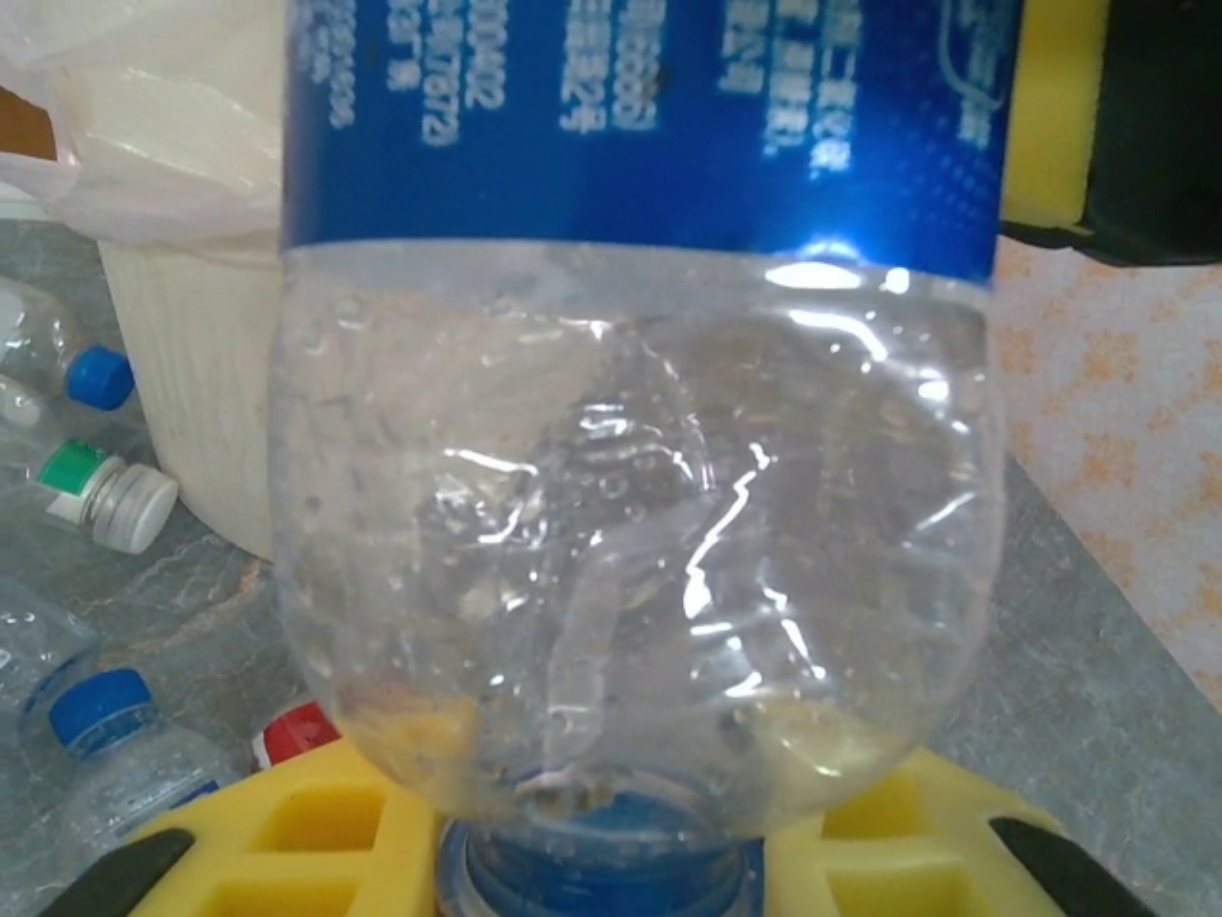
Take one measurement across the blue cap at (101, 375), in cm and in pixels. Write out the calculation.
True size ≈ 3.0 cm
Edges: (90, 406), (111, 350)
Size in pixels = √((111 - 90)² + (406 - 350)²) = 60 px
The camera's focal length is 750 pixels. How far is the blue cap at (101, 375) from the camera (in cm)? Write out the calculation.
Distance from the camera = focal length · true size / size in pixels = 750 · 3.0 / 60 = 37.5 cm
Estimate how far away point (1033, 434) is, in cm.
74.7
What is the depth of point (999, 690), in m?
0.509
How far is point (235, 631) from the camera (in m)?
0.359
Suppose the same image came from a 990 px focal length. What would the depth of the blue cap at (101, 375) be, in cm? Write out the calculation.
Distance from the camera = focal length · true size / size in pixels = 990 · 3.0 / 60 = 49.5 cm
